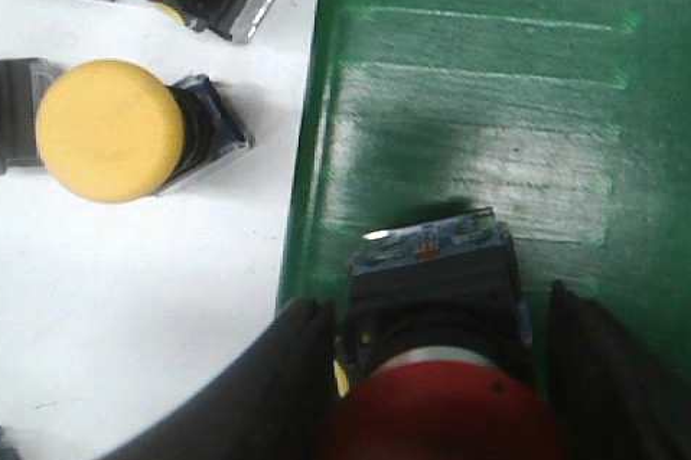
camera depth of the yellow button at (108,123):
18.9 cm
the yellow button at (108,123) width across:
3.8 cm
